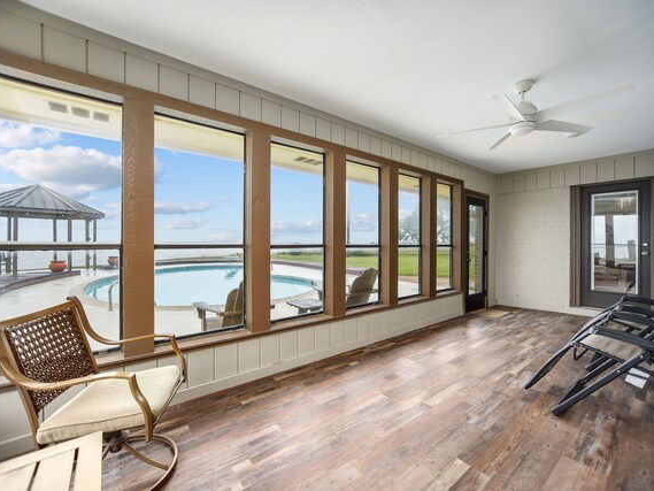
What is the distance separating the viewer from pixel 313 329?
3182 mm

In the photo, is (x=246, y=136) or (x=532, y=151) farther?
(x=532, y=151)

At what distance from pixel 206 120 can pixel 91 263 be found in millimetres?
1467

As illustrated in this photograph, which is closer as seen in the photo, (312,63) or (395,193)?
(312,63)

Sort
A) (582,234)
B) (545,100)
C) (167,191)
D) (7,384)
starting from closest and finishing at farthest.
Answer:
1. (7,384)
2. (167,191)
3. (545,100)
4. (582,234)

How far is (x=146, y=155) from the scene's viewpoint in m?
2.18

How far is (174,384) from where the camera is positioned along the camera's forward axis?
1670mm

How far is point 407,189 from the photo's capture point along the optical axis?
4657 millimetres

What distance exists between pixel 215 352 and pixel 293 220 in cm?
156

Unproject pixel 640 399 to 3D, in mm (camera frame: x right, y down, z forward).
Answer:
(2562, 1260, 2471)

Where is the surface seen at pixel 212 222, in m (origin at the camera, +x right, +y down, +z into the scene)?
(-1.08, -0.22, 2.72)

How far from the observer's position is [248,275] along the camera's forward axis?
2.77m

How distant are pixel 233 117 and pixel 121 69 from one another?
0.85 meters

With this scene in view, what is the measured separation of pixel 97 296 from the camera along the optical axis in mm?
2195

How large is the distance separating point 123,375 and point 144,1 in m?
2.10

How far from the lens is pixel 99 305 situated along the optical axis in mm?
2190

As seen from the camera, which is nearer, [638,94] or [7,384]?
[7,384]

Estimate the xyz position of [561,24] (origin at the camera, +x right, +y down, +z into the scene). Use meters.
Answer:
(1.52, -1.43, 1.95)

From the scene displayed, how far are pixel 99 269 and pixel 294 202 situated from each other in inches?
75.8

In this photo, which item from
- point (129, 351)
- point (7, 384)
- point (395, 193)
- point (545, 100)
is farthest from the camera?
point (395, 193)

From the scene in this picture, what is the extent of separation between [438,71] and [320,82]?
3.33 feet

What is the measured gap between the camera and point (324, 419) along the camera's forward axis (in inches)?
83.8

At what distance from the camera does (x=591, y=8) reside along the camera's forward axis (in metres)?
1.81
